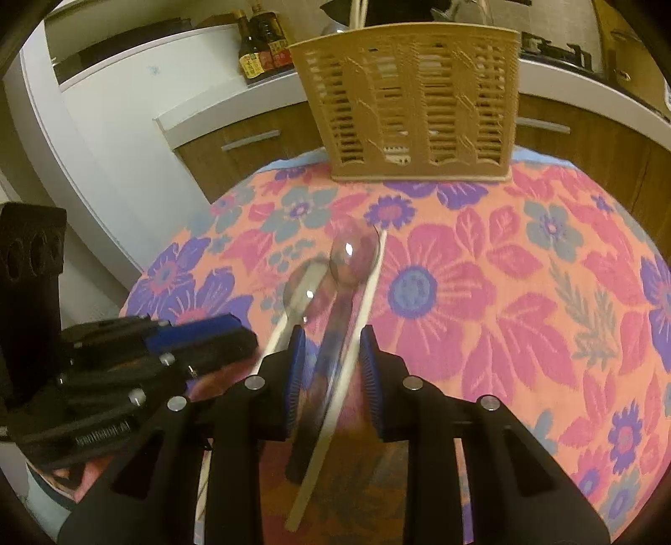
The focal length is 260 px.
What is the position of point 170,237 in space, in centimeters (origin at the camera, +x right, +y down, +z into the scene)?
(-38.1, -8.3, 50.5)

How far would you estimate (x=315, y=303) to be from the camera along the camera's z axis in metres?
0.162

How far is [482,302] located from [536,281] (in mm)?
46

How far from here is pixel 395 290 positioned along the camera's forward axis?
15.7 cm

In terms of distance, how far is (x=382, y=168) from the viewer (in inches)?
8.85

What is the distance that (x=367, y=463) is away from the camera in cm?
9.9

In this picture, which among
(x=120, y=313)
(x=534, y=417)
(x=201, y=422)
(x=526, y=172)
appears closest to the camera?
(x=201, y=422)

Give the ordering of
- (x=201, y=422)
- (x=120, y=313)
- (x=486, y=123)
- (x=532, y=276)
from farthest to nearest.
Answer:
(x=120, y=313) → (x=486, y=123) → (x=532, y=276) → (x=201, y=422)

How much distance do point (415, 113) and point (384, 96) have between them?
0.092ft

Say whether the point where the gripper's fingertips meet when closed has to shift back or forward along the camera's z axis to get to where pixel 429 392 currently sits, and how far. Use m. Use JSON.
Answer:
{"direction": "back", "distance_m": 0.058}

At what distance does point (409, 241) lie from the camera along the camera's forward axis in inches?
7.02

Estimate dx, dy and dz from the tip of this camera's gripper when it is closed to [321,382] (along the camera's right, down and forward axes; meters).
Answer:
(-0.009, 0.023, 0.002)

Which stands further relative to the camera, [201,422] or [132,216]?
[132,216]

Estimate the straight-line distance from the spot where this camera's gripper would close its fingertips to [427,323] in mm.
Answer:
52

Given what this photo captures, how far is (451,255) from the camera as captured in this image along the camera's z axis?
16.2 cm

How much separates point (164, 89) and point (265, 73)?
317 millimetres

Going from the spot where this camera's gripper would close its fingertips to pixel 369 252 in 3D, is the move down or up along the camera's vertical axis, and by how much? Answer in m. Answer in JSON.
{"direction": "up", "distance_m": 0.050}

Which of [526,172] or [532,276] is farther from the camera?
[526,172]

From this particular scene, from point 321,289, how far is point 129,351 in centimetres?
13.4

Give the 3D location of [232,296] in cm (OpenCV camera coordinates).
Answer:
(-8.0, 1.9, 19.0)

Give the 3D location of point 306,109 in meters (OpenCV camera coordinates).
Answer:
(-0.045, -0.262, 0.352)

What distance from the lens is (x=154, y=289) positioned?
227mm

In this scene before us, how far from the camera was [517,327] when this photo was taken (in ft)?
0.389

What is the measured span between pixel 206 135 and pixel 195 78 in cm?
25.7

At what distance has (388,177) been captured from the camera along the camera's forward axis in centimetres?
22.8

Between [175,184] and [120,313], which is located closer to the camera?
[120,313]

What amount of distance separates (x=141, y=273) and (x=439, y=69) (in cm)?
59.8
